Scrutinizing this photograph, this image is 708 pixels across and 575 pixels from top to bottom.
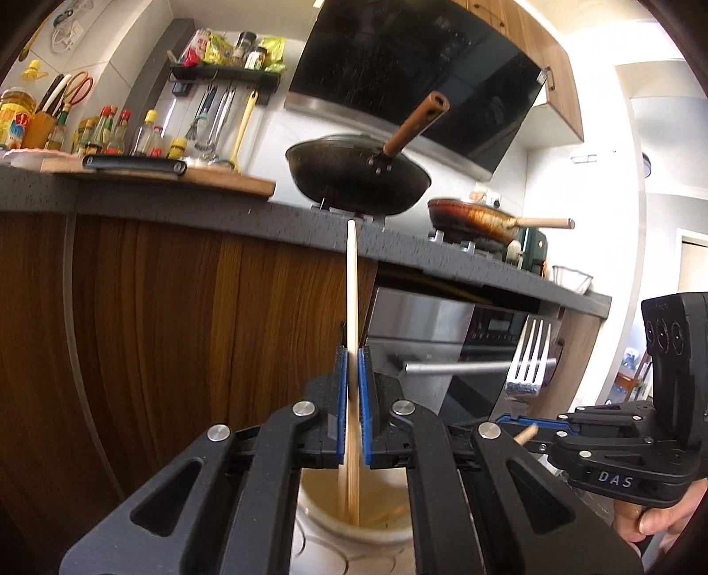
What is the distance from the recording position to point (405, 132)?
365 mm

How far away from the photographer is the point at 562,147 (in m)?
0.908

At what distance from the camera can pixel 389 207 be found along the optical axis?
1.950ft

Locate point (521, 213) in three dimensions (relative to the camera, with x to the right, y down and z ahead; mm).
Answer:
(887, -399, 1175)

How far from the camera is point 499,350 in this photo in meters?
0.511

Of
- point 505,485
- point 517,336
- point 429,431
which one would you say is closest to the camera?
point 505,485

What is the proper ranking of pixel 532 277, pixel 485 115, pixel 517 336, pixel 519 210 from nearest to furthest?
pixel 532 277 < pixel 517 336 < pixel 485 115 < pixel 519 210

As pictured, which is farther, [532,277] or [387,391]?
[532,277]

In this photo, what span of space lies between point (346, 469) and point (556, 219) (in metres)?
0.711

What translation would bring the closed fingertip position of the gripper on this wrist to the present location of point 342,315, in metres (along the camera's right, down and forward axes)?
(-0.011, 0.000, 0.249)

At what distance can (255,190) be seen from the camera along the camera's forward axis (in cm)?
25.9

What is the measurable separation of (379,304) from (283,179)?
0.637 metres

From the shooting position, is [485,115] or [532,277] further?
[485,115]

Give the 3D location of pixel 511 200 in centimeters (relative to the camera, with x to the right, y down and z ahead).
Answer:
(80.7, -45.1, 114.2)

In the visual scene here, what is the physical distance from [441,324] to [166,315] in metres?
0.421

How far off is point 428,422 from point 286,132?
3.134 ft

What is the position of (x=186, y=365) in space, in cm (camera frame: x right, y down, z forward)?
(-23.0, 10.6, 32.3)

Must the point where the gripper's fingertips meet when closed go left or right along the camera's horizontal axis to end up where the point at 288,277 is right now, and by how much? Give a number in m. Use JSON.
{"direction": "left", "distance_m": 0.080}

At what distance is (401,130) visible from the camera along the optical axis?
371mm

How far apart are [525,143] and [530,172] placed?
0.166 meters

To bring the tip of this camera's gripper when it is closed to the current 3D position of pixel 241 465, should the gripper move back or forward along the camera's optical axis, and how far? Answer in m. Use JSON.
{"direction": "back", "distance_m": 0.067}

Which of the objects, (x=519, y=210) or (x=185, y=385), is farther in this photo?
(x=519, y=210)

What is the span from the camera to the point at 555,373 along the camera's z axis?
621 mm

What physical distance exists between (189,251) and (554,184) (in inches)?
57.51

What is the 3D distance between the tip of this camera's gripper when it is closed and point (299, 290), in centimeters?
23.5

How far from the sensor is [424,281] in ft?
1.517

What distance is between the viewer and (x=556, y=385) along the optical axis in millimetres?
644
